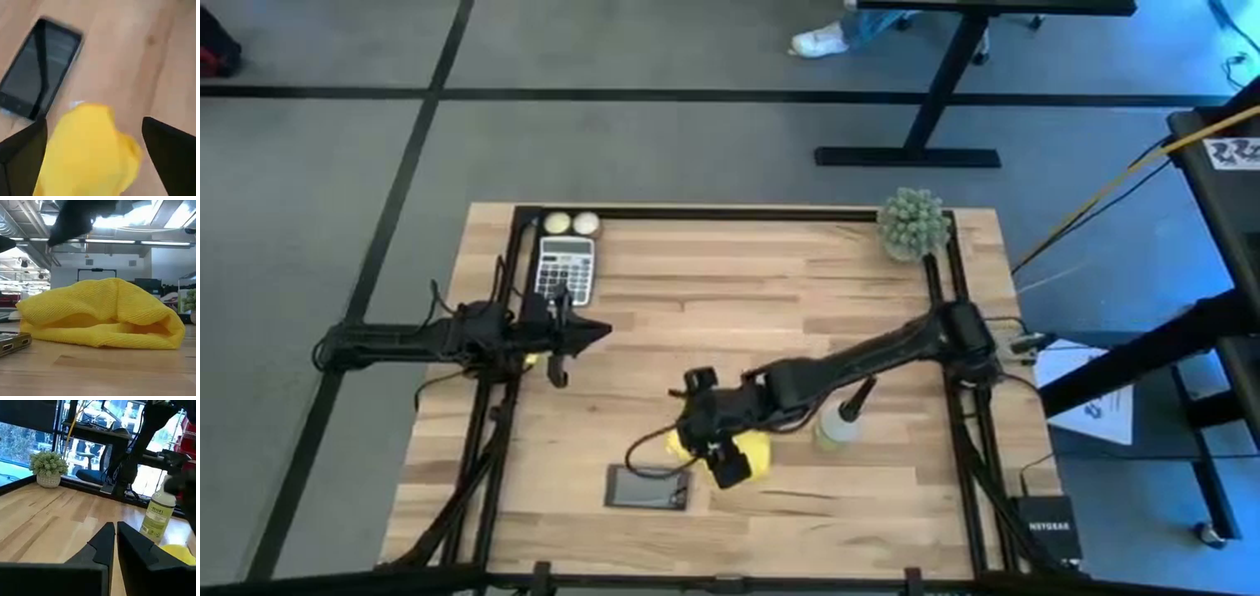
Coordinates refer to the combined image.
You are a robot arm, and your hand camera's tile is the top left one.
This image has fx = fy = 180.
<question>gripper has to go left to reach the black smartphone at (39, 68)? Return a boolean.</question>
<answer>True</answer>
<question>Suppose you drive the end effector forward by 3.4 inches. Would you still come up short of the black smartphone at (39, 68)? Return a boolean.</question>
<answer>True</answer>
